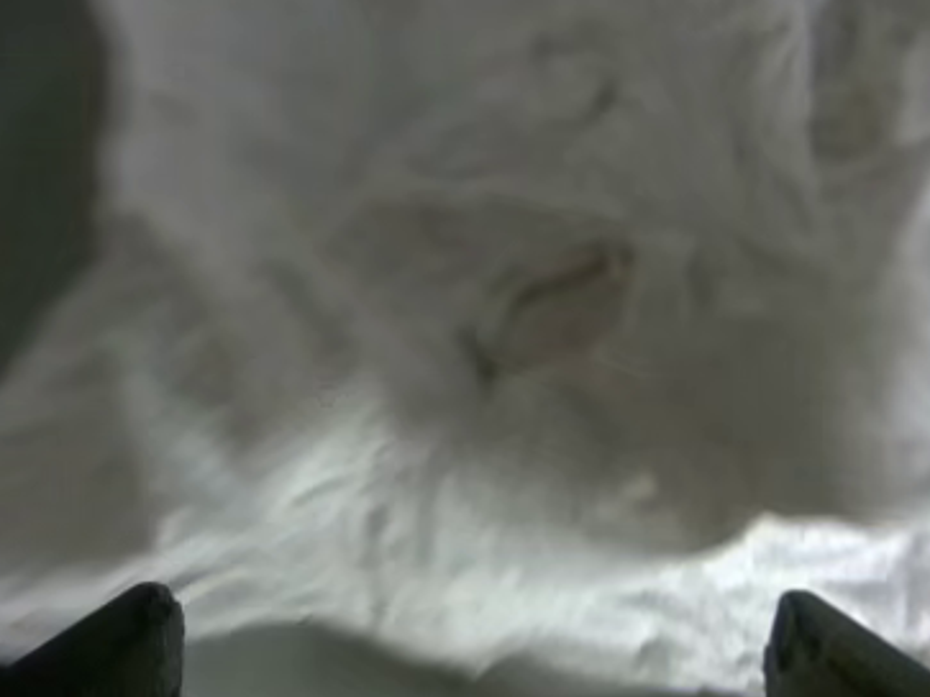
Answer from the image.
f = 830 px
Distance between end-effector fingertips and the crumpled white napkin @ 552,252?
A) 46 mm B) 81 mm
A
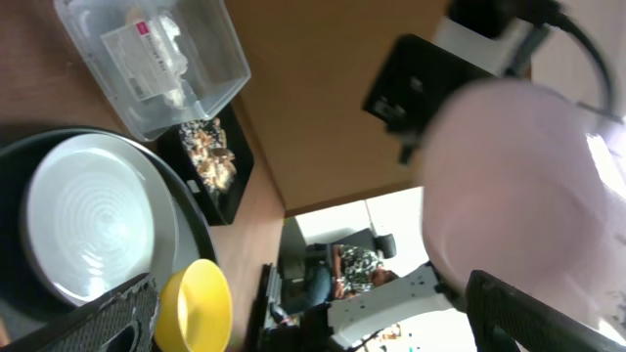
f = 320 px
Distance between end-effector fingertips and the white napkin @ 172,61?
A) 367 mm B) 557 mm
A
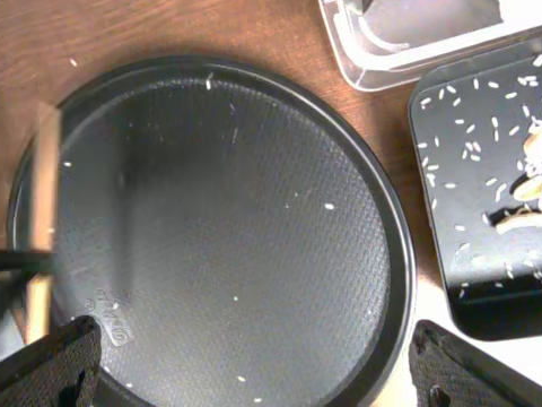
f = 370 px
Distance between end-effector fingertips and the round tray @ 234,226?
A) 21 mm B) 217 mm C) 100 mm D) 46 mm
B
